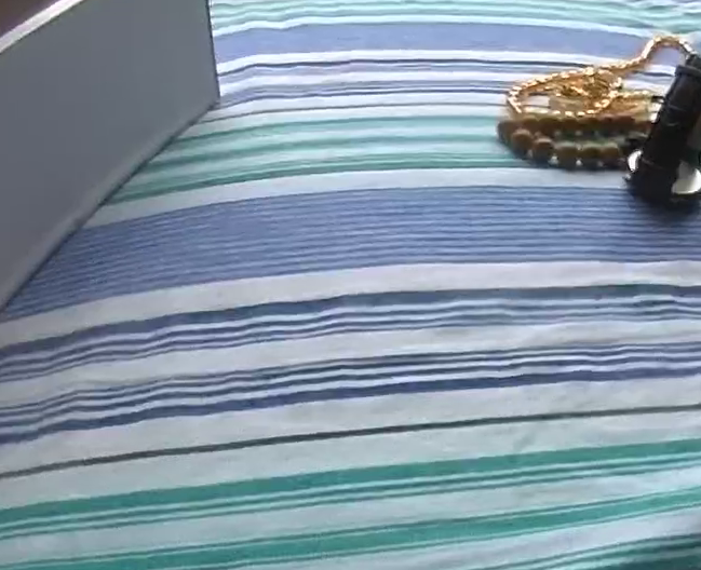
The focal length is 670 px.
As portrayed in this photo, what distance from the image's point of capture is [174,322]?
24.2 centimetres

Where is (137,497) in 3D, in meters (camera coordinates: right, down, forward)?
(-0.068, 0.062, 0.192)

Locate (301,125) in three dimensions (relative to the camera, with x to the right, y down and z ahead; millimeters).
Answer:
(-26, -82, 336)

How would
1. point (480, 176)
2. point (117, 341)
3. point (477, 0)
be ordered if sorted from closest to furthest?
point (117, 341), point (480, 176), point (477, 0)

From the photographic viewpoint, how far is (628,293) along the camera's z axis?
24.4cm

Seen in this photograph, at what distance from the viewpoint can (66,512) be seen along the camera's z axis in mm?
189

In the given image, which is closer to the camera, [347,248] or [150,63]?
[347,248]

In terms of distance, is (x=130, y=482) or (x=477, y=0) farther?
(x=477, y=0)

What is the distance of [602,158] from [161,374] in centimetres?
22.2

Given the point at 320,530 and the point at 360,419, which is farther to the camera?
the point at 360,419

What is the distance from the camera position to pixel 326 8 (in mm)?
461

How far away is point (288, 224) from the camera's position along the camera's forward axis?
0.280 meters

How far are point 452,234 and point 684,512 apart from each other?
14.3cm

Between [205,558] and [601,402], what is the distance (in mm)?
136

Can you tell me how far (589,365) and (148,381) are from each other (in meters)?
0.153

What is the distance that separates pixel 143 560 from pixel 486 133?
0.823ft

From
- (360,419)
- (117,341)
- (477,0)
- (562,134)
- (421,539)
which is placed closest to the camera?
(421,539)

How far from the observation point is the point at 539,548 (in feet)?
0.560

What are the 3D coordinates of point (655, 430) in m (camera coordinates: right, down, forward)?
(0.100, 0.045, 0.199)

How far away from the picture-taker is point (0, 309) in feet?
0.846

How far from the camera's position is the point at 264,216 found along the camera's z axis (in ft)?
0.933

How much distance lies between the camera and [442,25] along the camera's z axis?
43.2 cm

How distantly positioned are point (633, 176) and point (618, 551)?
180mm
